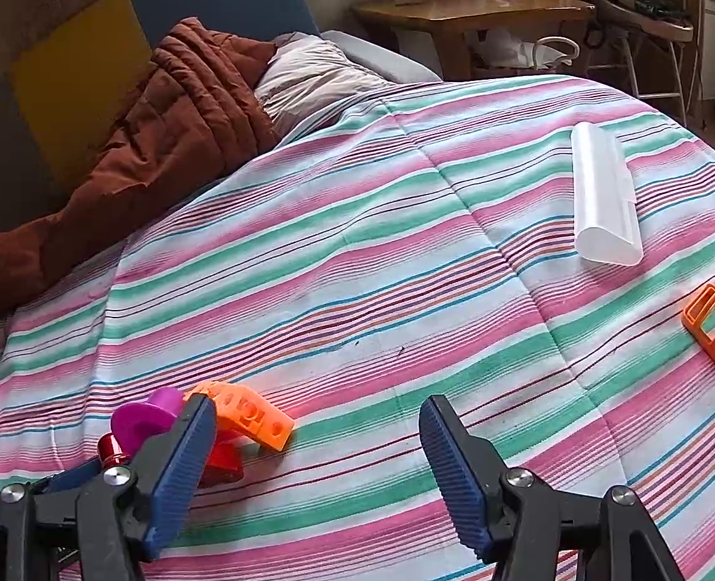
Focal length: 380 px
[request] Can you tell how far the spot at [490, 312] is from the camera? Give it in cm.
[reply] approx. 22.3cm
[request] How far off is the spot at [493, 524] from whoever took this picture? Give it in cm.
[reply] approx. 6.7cm
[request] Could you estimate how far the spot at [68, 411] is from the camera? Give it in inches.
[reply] approx. 9.4in
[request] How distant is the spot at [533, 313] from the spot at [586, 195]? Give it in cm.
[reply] approx. 10.4cm
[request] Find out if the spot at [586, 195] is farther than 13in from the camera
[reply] no
